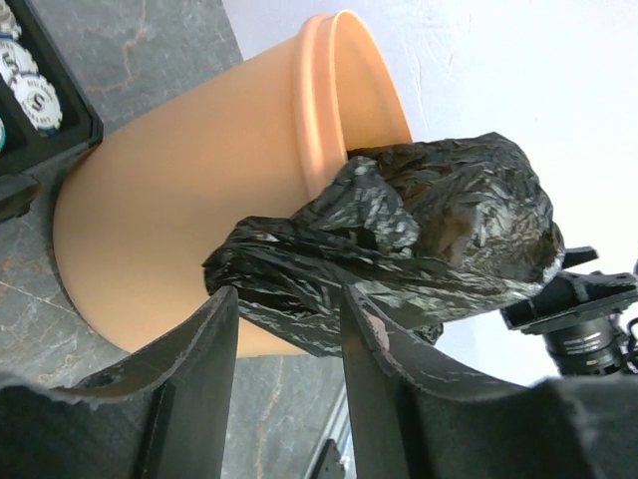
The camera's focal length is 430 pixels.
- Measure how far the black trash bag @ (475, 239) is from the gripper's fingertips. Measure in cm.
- 13.5 cm
